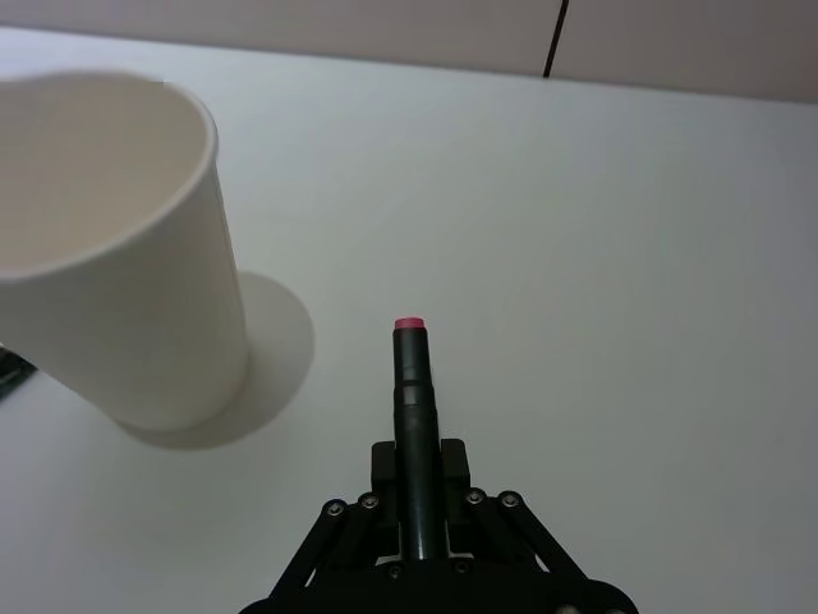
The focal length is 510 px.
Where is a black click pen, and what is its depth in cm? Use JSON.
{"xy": [422, 514], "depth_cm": 15.4}
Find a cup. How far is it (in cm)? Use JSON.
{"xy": [120, 301], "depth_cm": 13.8}
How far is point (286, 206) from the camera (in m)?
0.301
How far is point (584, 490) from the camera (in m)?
0.215
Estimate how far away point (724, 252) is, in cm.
29.3
